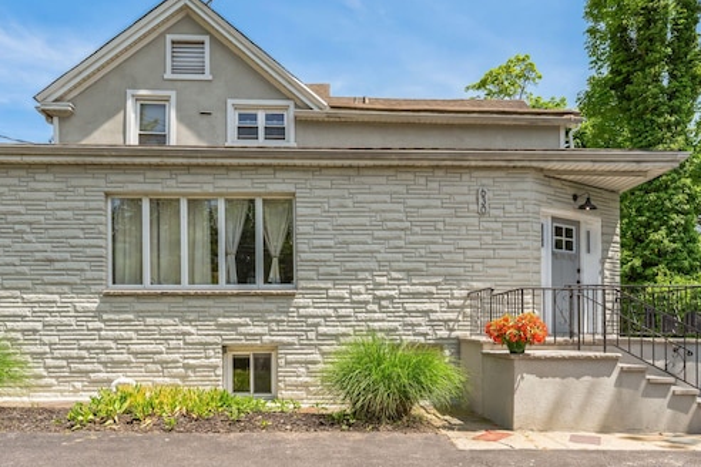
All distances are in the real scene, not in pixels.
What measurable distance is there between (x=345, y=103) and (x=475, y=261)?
256 inches

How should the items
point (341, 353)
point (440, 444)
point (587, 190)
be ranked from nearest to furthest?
point (440, 444), point (341, 353), point (587, 190)

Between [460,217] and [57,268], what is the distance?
632 cm

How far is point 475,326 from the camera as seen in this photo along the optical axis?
8311 millimetres

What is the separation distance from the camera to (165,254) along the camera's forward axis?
8284mm

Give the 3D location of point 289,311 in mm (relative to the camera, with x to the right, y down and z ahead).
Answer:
(-943, 1202, 8102)

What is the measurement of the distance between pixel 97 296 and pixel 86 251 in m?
0.72

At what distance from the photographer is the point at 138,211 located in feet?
27.0

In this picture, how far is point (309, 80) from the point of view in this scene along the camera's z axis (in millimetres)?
14936

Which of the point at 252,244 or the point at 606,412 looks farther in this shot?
the point at 252,244

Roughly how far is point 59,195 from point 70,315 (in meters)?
1.84

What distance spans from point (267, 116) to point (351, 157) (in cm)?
458

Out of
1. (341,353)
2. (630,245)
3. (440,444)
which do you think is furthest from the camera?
(630,245)

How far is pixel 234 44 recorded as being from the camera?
456 inches

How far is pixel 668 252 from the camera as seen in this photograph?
46.5ft

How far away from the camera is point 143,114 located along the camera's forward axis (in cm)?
1172

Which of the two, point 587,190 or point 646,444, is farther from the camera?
point 587,190

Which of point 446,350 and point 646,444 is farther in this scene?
point 446,350

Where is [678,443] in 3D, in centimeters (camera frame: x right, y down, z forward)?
(387, 248, 627)

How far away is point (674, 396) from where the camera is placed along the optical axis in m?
6.82

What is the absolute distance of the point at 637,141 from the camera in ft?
48.7

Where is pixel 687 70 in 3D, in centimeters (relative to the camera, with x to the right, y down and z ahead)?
(945, -458, 1479)

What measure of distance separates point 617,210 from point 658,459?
6086 millimetres
